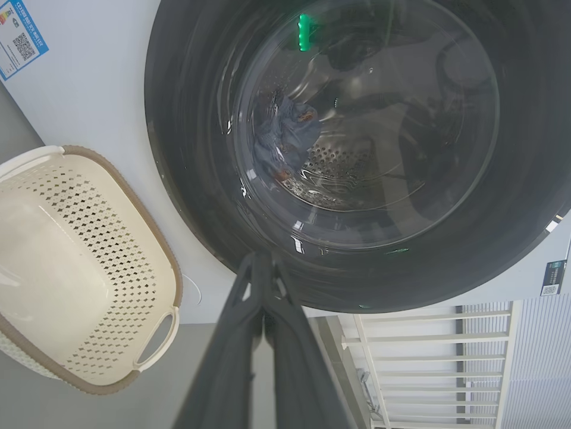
Relative to the camera, the point at (398, 16) sits at a depth of 277 mm.
The straight-line distance between the point at (140, 163) and the point at (501, 139) is 430 mm.
The distance between the camera and the point at (68, 254) comes out to 438 mm.
